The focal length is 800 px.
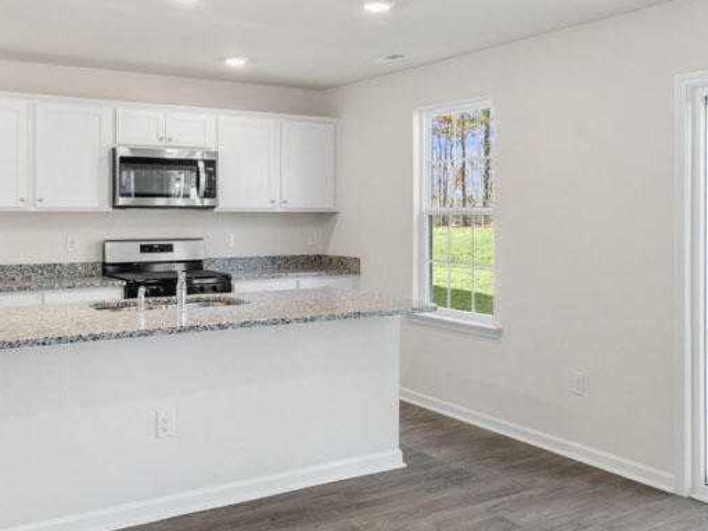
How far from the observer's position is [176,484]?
12.6ft

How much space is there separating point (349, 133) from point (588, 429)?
3193 millimetres

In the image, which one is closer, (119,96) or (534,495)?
(534,495)

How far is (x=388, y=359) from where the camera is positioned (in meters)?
4.44

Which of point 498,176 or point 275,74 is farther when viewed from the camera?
point 275,74

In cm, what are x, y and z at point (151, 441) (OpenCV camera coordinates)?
(-91, 79, 376)

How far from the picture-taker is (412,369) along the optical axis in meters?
5.97

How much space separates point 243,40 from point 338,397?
7.41 feet

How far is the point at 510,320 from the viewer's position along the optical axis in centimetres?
502

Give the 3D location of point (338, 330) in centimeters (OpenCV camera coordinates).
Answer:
(-7, 34, 426)

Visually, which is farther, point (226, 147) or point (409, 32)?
point (226, 147)

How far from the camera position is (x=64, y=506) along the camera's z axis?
141 inches

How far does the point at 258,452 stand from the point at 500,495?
121 centimetres

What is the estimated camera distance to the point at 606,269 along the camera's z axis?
4307 millimetres

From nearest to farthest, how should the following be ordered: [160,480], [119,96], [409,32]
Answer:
1. [160,480]
2. [409,32]
3. [119,96]

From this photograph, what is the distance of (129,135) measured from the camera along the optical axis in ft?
19.0

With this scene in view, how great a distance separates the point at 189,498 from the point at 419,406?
232cm

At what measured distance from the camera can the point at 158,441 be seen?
378cm

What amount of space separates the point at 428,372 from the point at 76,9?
330cm

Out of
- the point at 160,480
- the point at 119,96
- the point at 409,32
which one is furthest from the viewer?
the point at 119,96

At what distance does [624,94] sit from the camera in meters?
4.15

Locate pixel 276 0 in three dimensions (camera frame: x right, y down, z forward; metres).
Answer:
(-0.39, -1.33, 3.98)

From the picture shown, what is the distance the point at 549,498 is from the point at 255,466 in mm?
1446
